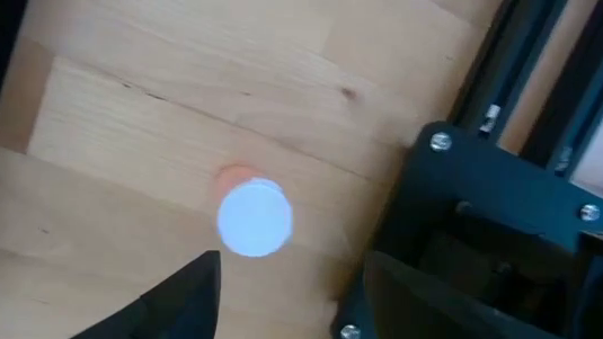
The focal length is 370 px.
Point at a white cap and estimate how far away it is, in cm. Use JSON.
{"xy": [255, 210], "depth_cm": 12.9}
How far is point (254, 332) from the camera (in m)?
0.211
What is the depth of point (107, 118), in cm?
16.8
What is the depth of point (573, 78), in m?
0.196
